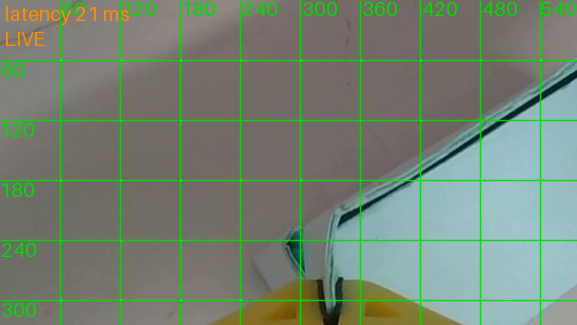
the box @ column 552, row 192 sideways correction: right by 0.05 meters
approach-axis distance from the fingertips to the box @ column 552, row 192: 0.05 meters
